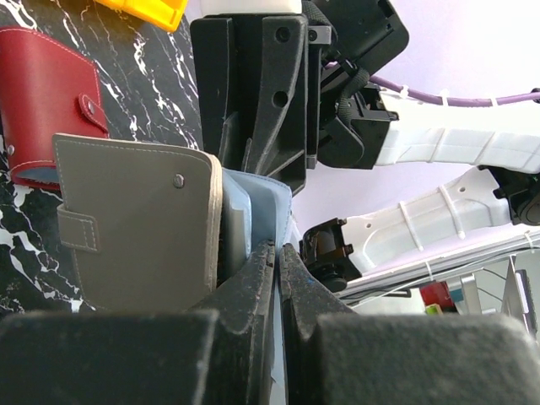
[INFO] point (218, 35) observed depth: 19cm.
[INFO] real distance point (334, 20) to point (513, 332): 27cm.
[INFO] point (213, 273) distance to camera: 15cm.
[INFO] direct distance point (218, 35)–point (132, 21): 34cm.
